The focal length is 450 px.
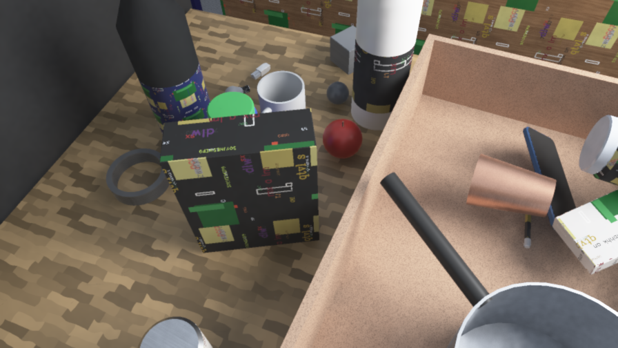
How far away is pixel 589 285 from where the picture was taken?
0.59 metres

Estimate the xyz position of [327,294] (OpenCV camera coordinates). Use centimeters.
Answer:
(2.2, 14.2, 53.6)

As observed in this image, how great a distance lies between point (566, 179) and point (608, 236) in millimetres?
169

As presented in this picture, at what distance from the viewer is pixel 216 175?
0.50 meters

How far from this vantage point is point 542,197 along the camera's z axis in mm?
564

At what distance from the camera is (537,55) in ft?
3.09

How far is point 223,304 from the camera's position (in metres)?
0.60

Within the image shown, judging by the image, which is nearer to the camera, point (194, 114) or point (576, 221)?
point (576, 221)

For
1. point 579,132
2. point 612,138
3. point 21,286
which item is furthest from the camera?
point 579,132

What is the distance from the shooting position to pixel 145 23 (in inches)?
21.63

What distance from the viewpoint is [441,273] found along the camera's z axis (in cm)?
60.9

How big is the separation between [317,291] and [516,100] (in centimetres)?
48.5

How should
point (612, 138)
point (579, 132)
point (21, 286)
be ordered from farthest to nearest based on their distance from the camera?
point (579, 132) → point (21, 286) → point (612, 138)

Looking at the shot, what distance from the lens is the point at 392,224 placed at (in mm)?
655

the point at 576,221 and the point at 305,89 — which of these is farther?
the point at 305,89

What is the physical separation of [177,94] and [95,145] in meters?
0.23

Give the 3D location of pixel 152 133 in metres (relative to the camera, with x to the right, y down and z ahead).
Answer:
(-0.270, -0.069, 0.780)

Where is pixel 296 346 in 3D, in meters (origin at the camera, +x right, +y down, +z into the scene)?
(-0.012, 0.176, 0.461)

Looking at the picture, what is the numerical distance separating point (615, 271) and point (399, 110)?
0.36m

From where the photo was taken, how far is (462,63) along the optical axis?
728mm

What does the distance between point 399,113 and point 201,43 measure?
0.49 meters

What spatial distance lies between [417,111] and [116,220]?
1.704 feet
